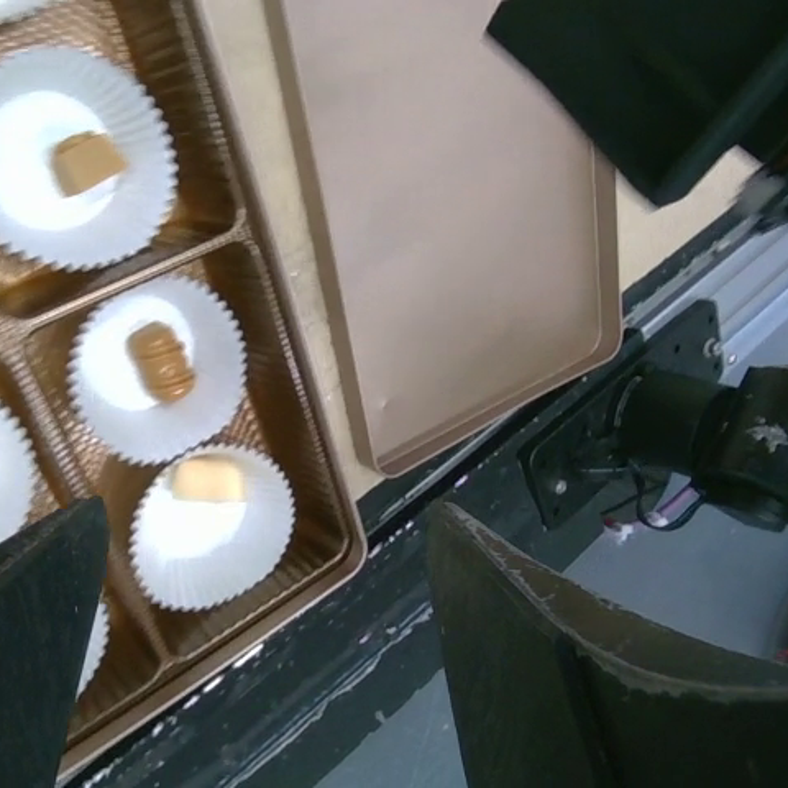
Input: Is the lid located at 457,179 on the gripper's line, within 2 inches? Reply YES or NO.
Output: NO
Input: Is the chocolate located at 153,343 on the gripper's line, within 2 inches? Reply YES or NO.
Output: NO
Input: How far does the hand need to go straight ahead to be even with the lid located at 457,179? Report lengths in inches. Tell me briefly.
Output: Around 9.8 inches forward.
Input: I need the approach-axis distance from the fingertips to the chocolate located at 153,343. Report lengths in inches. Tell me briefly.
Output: Looks like 5.1 inches.
